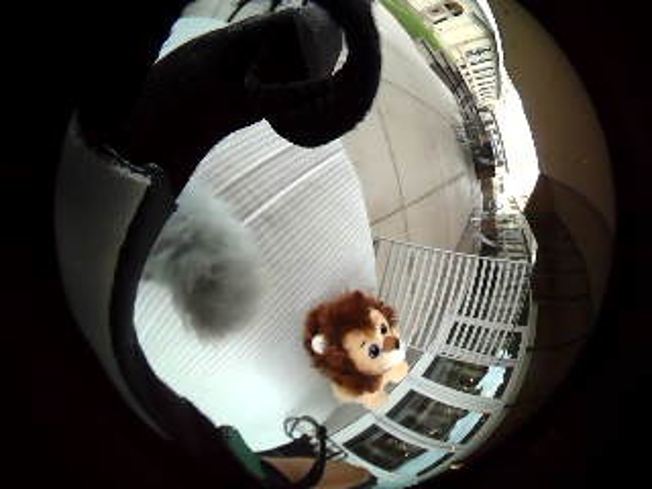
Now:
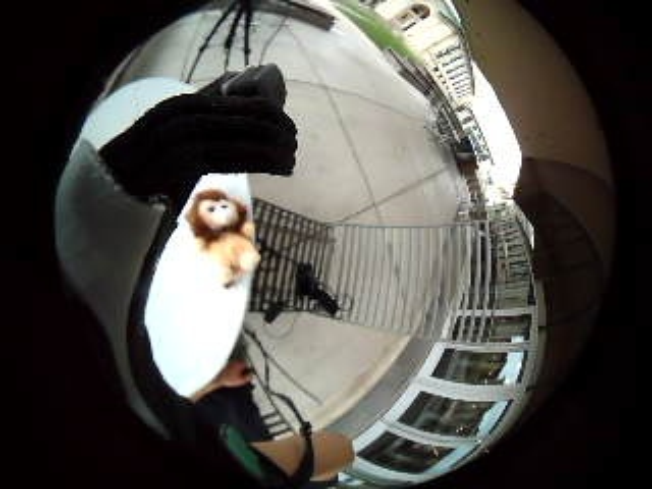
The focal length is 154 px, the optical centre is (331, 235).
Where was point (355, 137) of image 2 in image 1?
[391, 131]
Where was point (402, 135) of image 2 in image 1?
[432, 133]
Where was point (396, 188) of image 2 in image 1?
[423, 190]
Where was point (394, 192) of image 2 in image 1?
[421, 194]
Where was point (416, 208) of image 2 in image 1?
[438, 212]
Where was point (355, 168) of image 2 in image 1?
[389, 165]
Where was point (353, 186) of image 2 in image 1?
[386, 185]
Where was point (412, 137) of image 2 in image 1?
[441, 136]
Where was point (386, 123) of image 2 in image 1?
[419, 119]
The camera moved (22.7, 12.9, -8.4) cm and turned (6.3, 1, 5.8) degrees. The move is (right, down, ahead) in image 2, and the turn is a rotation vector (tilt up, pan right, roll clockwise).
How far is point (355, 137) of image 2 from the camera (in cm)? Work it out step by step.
Same point in image 1: (391, 131)
Lens distortion: too large to triangulate
Depth by eye ≈ 157.4 cm
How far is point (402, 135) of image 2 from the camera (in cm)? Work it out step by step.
Same point in image 1: (432, 133)
Lens distortion: too large to triangulate
Depth by eye ≈ 218.3 cm
